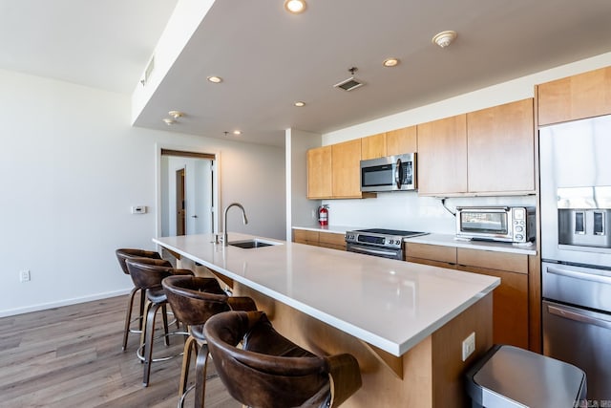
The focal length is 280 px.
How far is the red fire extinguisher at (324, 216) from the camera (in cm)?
446.9
